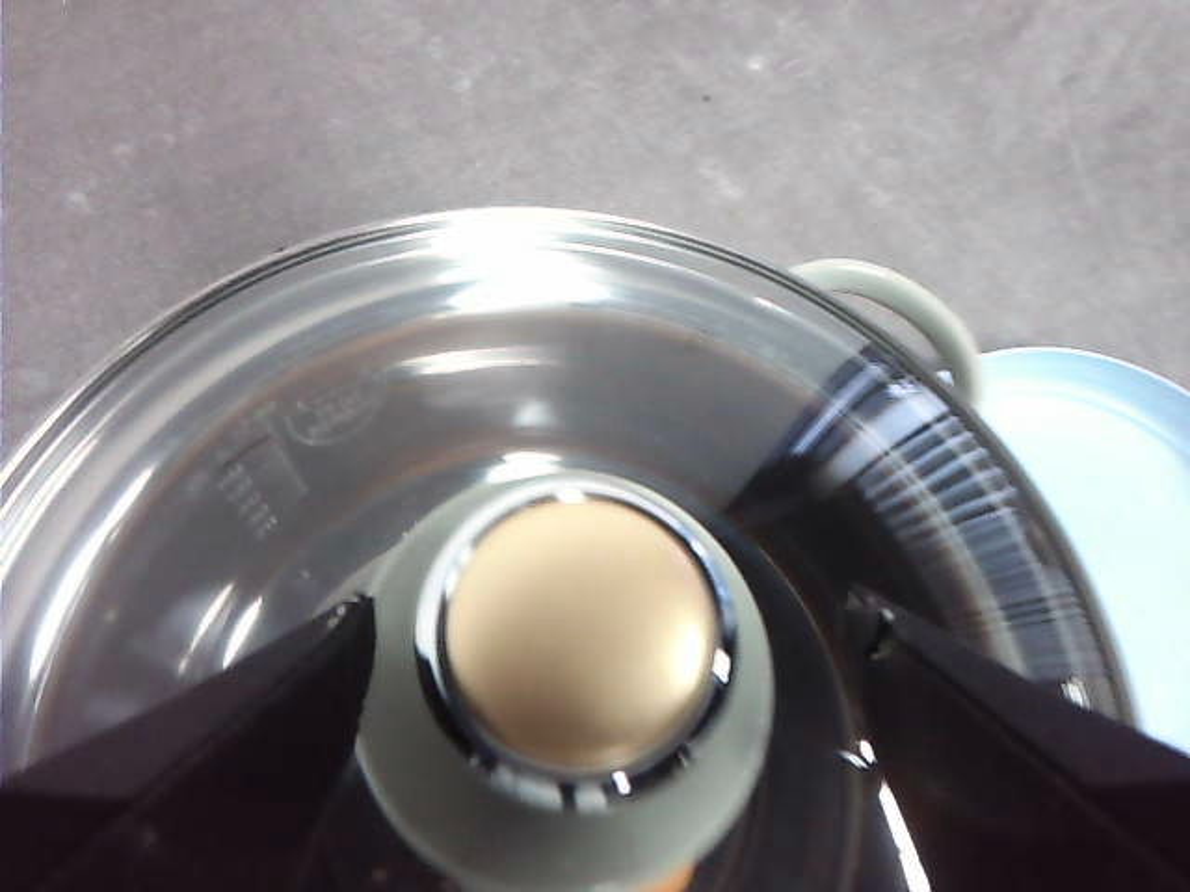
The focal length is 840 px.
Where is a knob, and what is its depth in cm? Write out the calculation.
Location: (568, 679)
Edge pixels: (495, 528), (670, 740)
Span in the image = √((670 - 495)² + (740 - 528)²) = 275 px
Real span ≈ 3.9 cm
Distance = focal length × real span / span in the image = 840 × 3.9 / 275 = 11.9 cm
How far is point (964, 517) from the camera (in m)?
0.212
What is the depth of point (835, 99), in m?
0.453
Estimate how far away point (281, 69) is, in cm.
41.3
